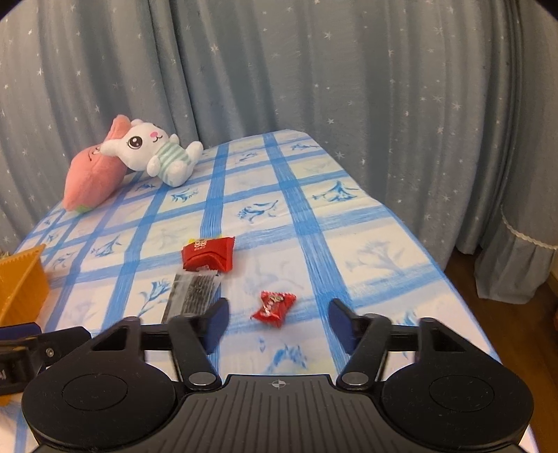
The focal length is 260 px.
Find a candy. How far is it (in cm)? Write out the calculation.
Position in the image: (273, 304)
Opposite edges: (267, 324), (280, 292)
Size in the image = sqrt((280 - 267)**2 + (324 - 292)**2) = 35 px
True size ~ 2.9 cm
Distance from the camera = focal length * true size / size in the image = 260 * 2.9 / 35 = 21.5 cm
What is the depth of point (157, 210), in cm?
40.1
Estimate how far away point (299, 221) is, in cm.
31.1
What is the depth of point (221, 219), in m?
0.342
